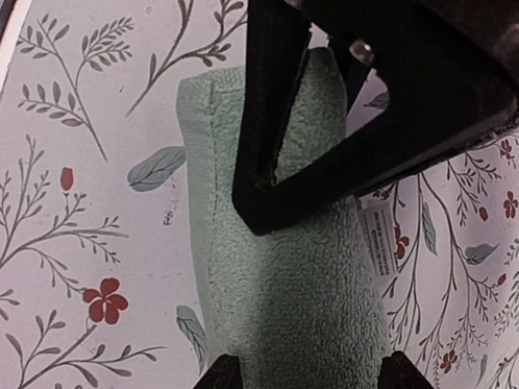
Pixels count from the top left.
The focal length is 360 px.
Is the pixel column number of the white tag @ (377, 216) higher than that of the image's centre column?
Yes.
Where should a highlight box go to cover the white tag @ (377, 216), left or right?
Right.
